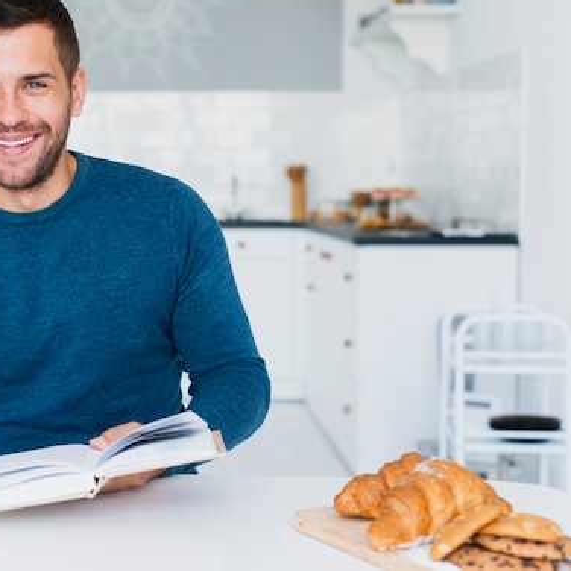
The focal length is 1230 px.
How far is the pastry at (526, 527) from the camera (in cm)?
117.9
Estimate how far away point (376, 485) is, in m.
1.335
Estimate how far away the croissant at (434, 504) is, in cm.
123.7
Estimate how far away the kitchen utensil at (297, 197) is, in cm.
669.5
